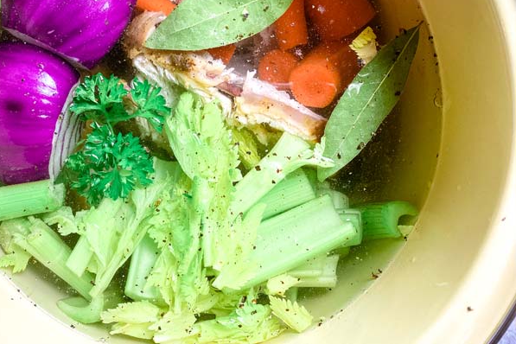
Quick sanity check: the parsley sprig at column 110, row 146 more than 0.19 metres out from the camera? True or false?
True

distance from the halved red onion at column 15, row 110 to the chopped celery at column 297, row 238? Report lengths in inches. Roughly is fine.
6

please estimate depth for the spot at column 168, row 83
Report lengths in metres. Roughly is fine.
0.48

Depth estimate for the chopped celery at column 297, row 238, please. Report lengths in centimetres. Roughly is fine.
46

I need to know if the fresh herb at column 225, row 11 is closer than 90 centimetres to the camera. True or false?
True

